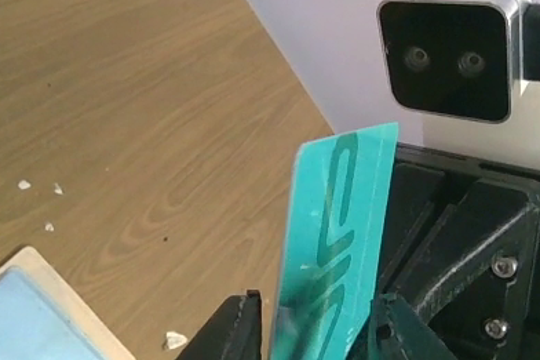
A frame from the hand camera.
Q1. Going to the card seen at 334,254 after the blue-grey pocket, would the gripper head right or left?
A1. right

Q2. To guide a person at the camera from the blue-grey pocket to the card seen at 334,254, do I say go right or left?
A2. right

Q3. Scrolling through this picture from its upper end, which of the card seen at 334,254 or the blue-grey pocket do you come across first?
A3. the card

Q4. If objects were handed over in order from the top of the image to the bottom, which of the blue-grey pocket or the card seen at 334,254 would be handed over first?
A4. the card

